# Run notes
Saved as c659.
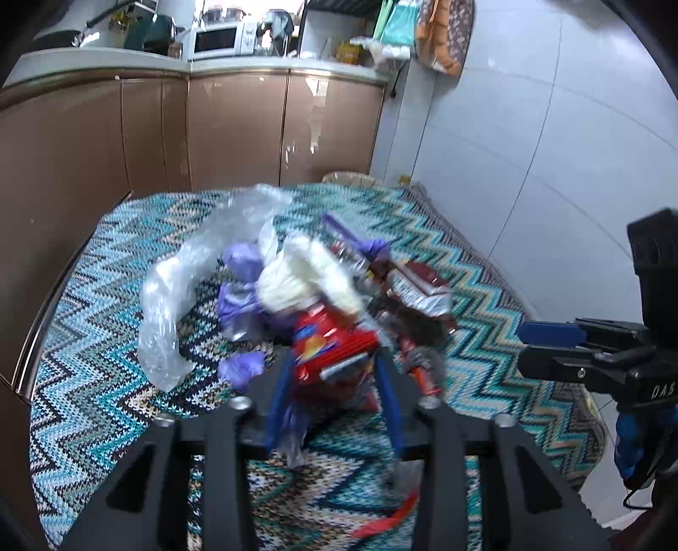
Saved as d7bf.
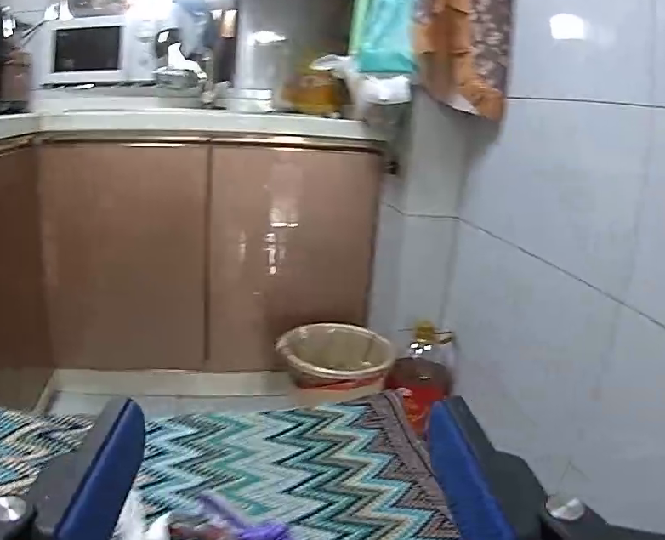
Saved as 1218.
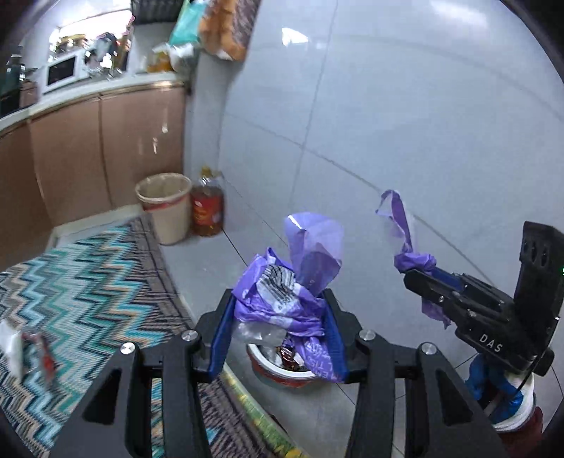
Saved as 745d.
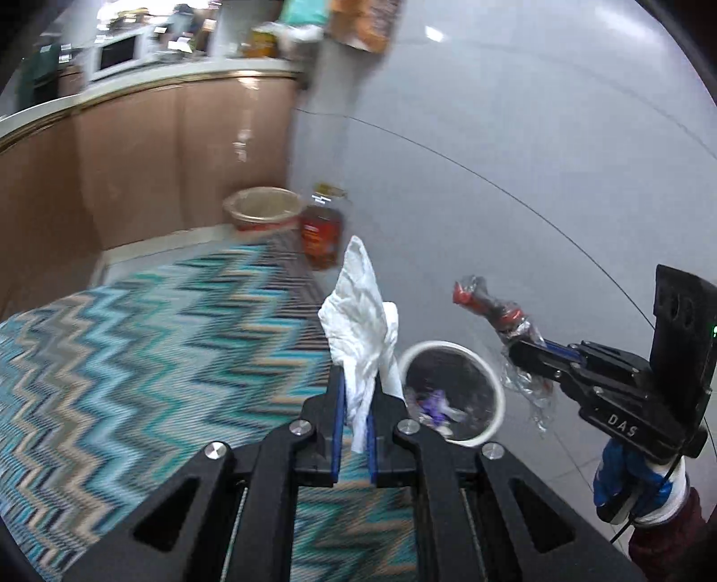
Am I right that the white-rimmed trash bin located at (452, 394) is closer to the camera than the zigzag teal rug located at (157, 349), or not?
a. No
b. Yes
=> a
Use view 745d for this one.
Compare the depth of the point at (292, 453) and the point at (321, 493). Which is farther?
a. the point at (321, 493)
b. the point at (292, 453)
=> a
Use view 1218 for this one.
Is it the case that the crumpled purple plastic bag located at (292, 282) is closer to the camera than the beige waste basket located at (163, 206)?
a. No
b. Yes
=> b
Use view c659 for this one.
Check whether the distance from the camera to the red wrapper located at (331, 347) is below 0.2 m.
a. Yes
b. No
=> a
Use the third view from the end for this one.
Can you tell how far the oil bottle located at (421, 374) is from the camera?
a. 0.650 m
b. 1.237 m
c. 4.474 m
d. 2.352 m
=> b
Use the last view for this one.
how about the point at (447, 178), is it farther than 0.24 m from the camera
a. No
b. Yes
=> b
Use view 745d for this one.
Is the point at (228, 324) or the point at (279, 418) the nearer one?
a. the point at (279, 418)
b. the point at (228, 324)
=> a
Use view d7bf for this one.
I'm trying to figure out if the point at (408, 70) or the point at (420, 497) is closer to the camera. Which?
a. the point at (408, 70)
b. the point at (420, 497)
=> b
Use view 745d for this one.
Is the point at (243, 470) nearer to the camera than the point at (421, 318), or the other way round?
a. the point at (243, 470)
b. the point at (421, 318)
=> a
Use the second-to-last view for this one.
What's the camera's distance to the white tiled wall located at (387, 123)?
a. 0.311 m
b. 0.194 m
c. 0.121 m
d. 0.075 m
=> a
